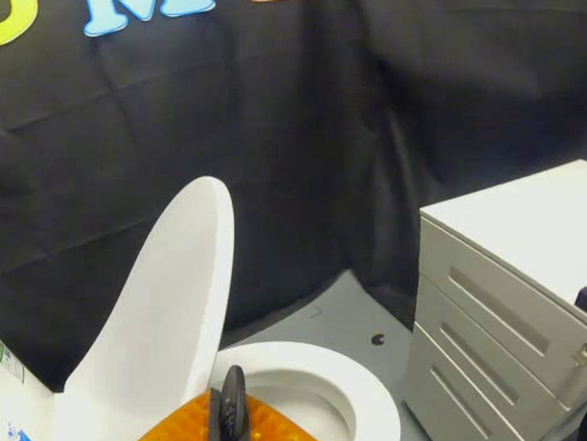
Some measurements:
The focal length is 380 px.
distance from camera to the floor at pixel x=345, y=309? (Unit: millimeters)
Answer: About 1196 mm.
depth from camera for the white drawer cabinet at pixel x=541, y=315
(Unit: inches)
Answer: 13.4 in or so.
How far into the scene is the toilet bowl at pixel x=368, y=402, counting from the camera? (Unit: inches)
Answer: Looks like 14.5 in.
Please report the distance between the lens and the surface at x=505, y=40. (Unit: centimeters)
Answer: Around 75.9 cm.
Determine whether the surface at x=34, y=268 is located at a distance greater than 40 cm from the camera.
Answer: yes
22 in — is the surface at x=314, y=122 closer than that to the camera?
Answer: no
